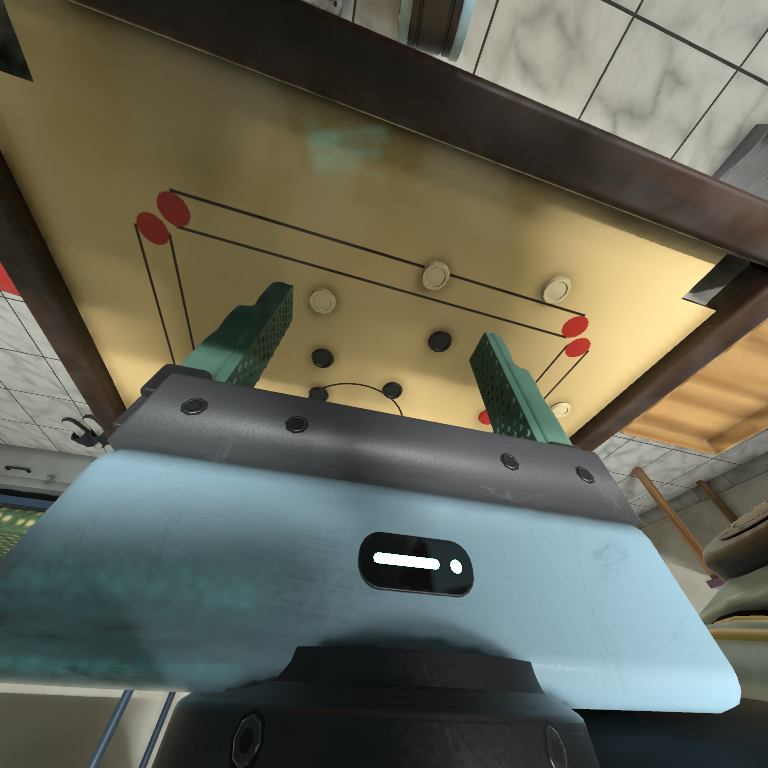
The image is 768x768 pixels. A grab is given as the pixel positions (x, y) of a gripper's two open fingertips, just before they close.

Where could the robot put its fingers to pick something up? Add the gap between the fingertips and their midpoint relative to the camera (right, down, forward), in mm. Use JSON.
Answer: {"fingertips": [[378, 394], [406, 382]], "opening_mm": 50, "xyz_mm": [13, 7, 416]}

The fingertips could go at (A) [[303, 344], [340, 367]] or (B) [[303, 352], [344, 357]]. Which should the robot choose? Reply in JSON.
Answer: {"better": "A", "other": "slips"}

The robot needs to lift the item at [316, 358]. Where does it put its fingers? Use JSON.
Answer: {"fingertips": [[316, 342], [329, 369]]}

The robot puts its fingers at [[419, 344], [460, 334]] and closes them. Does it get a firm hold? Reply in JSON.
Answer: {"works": true}

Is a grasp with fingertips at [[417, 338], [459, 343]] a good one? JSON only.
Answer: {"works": true}

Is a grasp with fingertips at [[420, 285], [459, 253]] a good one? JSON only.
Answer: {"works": false, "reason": "slips"}

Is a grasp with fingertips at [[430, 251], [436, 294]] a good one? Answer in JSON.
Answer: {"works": true}

